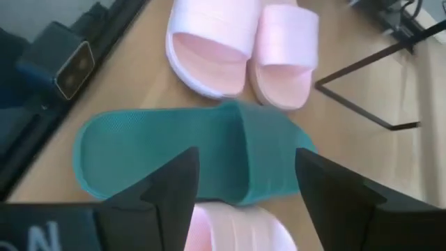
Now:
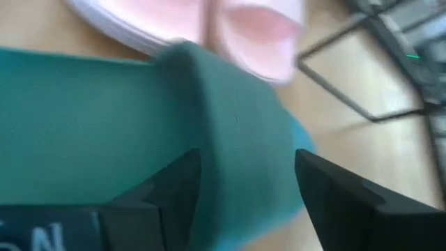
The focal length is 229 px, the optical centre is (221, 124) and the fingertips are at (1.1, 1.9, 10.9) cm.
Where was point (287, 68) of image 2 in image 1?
[303, 96]
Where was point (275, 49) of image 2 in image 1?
[295, 82]
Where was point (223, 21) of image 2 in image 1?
[258, 71]
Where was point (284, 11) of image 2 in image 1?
[298, 62]
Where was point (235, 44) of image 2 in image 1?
[266, 84]
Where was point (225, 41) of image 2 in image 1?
[259, 84]
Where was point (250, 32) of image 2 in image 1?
[277, 74]
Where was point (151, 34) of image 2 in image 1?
[216, 91]
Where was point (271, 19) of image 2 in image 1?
[291, 68]
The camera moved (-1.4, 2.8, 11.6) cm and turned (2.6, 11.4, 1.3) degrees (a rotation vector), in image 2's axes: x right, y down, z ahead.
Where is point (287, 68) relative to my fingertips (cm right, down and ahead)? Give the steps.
In image 1: (303, 96)
Lens distortion: small
Without the rotation = (303, 96) rotated by (-2.6, -11.4, -1.3) degrees = (254, 106)
Shift in y = 106 - 68 = 38 px
Pixels from centre = 106 - 124 = -18 px
Depth = (focal length × move down - pixels from centre × move ahead) / shift = (229 × 2.8 - (-18) × 11.6) / 38 = (641.2 - (-208.8)) / 38 = 850 / 38 = 22.4 cm
Right of the camera = (x - centre x) × depth / focal length = (287 - 221) × 22.4 / 229 = 6.5 cm
Down from the camera = (y - centre y) × depth / focal length = (68 - 124) × 22.4 / 229 = -5.5 cm
From the fingertips = (right, down, depth) - fingertips = (6.5, -5.5, 22.4) - (1.1, 1.9, 10.9) = (5.4, -7.4, 11.5) cm
Would the fingertips close on that exact spot? no
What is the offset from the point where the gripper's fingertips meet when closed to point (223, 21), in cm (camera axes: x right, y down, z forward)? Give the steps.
In image 1: (258, 71)
Lens distortion: small
Without the rotation = (258, 71) rotated by (-2.6, -11.4, -1.3) degrees = (211, 82)
Shift in y = 82 - 21 = 61 px
Pixels from centre = 82 - 124 = -42 px
Depth = (focal length × move down - pixels from centre × move ahead) / shift = (229 × 2.8 - (-42) × 11.6) / 61 = (641.2 - (-487.2)) / 61 = 1128.4 / 61 = 18.5 cm
Right of the camera = (x - centre x) × depth / focal length = (223 - 221) × 18.5 / 229 = 0.2 cm
Down from the camera = (y - centre y) × depth / focal length = (21 - 124) × 18.5 / 229 = -8.3 cm
From the fingertips = (right, down, depth) - fingertips = (0.2, -8.3, 18.5) - (1.1, 1.9, 10.9) = (-0.9, -10.2, 7.6) cm
Would the fingertips close on that exact spot? no
